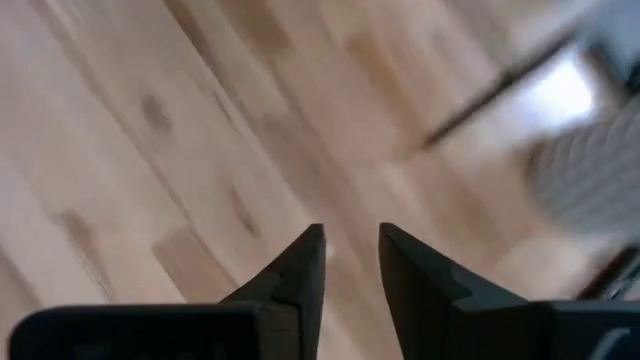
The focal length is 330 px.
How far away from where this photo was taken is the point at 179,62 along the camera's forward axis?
310 mm

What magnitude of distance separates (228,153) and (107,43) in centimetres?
15.4

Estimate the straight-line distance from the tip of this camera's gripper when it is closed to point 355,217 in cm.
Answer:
21.0

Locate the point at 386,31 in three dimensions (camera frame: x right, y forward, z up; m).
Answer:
(0.064, 0.348, 0.160)

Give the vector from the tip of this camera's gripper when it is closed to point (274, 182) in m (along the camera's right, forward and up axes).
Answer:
(-0.061, 0.200, 0.016)

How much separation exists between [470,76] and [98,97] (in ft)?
1.231

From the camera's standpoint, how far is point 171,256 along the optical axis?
28.6 cm

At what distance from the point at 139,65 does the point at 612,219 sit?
0.529 meters

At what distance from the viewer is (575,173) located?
365 millimetres

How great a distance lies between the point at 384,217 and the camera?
0.322 meters

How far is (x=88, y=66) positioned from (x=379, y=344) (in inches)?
14.71

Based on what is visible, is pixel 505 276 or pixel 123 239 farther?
pixel 505 276

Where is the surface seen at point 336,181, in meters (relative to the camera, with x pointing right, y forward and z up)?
(0.009, 0.319, -0.001)

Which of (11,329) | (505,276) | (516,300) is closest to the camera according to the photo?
(516,300)

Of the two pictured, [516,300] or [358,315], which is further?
[358,315]

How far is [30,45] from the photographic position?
0.290 m

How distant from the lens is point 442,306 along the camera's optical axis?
61mm

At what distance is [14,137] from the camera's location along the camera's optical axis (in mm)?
275

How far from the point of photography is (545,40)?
38.1cm

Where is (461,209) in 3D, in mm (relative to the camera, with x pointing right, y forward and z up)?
(140, 337, -30)

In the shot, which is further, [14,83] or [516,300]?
[14,83]

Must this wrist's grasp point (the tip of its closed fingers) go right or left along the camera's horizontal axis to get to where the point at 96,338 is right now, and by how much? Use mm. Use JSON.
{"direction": "left", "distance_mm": 36}

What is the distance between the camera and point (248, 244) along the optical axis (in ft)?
0.977

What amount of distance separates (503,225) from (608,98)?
0.711ft

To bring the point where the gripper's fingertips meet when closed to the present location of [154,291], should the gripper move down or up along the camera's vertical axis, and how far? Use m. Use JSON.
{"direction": "down", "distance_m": 0.078}

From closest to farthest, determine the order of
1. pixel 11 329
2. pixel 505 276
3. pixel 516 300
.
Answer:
pixel 516 300 → pixel 11 329 → pixel 505 276

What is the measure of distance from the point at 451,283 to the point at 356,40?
0.323 m
